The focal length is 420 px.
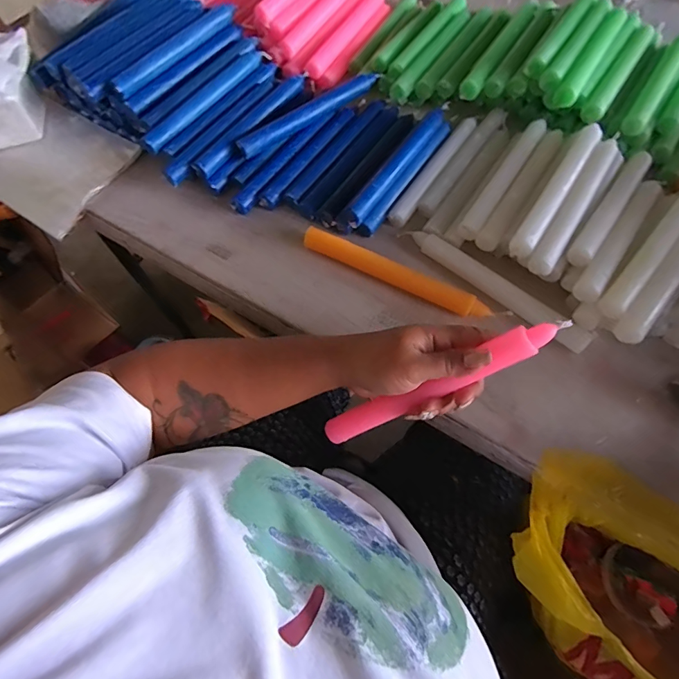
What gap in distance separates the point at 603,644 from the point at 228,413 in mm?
422

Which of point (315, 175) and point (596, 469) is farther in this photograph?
point (315, 175)

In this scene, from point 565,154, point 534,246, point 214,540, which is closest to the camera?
point 214,540

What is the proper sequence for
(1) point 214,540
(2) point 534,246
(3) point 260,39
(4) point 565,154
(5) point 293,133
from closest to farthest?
(1) point 214,540
(2) point 534,246
(4) point 565,154
(5) point 293,133
(3) point 260,39

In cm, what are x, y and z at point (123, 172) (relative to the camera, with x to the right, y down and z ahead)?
(-27.2, -21.1, 53.3)

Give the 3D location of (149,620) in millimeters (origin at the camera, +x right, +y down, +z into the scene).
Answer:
(-83, 123, 185)

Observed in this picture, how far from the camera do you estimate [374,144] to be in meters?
0.519

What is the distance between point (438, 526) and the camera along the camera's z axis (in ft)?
1.512

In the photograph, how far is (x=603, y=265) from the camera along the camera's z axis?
0.395m

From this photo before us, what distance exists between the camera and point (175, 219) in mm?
504

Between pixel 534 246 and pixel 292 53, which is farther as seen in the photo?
pixel 292 53

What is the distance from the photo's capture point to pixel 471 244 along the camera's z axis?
0.462 m

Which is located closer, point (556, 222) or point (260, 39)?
point (556, 222)

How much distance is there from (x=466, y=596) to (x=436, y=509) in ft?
0.281

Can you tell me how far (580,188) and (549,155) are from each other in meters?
0.070

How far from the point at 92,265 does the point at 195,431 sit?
4.023 ft

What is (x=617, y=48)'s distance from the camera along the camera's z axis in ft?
1.735

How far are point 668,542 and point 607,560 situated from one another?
0.148 m

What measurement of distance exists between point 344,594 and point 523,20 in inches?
27.43

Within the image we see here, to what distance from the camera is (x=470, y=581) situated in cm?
43.4

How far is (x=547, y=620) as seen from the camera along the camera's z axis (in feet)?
1.429

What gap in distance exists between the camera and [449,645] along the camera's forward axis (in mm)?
228

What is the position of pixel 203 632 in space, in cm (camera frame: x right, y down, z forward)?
(-6.1, 13.1, 18.9)
